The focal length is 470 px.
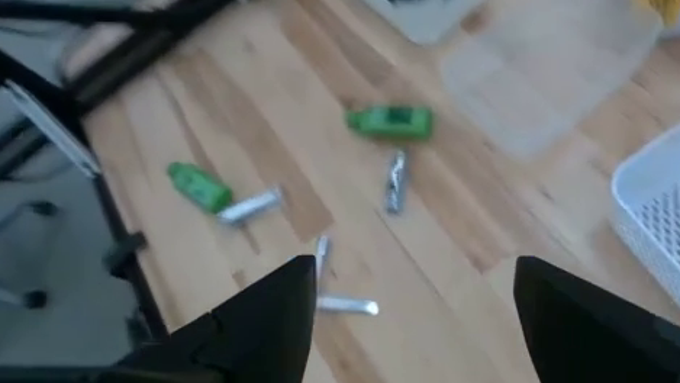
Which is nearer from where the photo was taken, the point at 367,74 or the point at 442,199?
the point at 442,199

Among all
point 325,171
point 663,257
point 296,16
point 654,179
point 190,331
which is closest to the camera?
point 190,331

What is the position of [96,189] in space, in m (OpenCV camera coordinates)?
(-0.342, -0.003, 0.681)

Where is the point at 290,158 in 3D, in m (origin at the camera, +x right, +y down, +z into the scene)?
(-0.060, -0.040, 0.584)

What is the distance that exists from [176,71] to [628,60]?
600 millimetres

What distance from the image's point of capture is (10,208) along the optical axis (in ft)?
6.67

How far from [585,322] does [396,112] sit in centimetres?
46.5

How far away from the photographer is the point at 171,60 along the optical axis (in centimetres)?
72.8

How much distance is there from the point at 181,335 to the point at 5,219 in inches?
90.49

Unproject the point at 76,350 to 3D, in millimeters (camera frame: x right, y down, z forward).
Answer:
(-916, 553, 1679)

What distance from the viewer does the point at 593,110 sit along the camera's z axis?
1.553 feet

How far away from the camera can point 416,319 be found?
46.0 cm

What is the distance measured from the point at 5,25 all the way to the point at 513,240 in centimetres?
65.9

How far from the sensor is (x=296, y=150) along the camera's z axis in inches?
23.07

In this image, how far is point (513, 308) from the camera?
43.2 centimetres

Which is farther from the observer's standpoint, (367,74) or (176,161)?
(176,161)

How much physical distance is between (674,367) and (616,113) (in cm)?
48.6

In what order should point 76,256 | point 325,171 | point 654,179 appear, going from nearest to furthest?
point 654,179 → point 325,171 → point 76,256

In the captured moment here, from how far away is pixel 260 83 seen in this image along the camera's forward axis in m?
0.65

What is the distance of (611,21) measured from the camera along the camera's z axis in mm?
492

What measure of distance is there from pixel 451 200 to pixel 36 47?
0.66 metres

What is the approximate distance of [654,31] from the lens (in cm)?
42.7

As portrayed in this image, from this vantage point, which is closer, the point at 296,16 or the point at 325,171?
the point at 325,171
